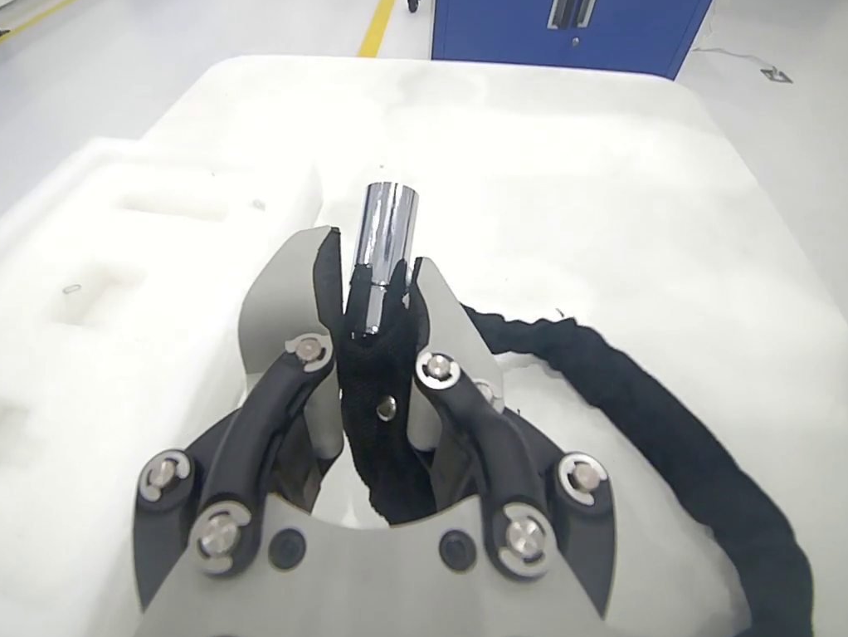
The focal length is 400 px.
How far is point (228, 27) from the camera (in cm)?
224.6
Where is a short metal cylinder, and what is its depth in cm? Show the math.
Pixel: (387, 224)
Endpoints: (355, 255), (409, 262)
Apparent size = sqrt((409 - 355)^2 + (262 - 255)^2) = 54 px
Real size: about 1.8 cm
Distance from the camera = focal length * real size / apparent size = 400 * 1.8 / 54 = 13.3 cm
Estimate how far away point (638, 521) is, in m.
0.180
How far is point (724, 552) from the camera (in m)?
0.168
